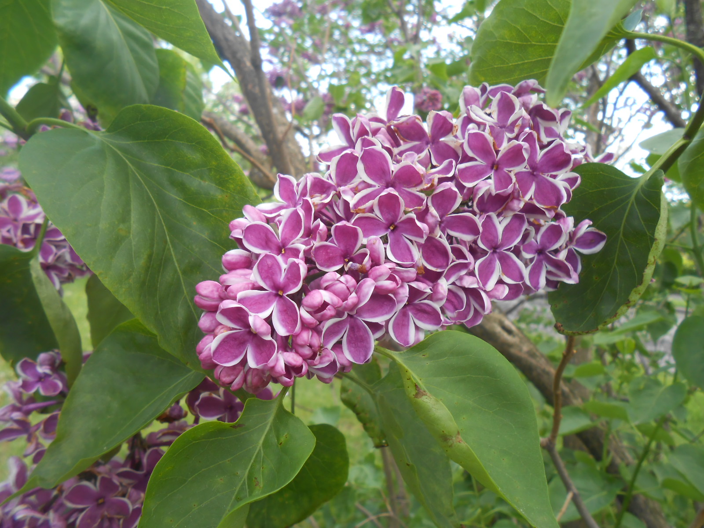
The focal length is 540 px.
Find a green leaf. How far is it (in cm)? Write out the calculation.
Pixel: (144, 211)
Edges: (87, 131), (197, 368)
Size in the image = √((197 - 87)² + (368 - 131)²) = 261 px
Actual size ≈ 7.5 cm
Distance = focal length × actual size / size in the image = 540 × 7.5 / 261 = 15.5 cm
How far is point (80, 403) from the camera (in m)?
0.169
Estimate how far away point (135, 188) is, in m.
0.161
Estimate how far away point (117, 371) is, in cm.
17.5
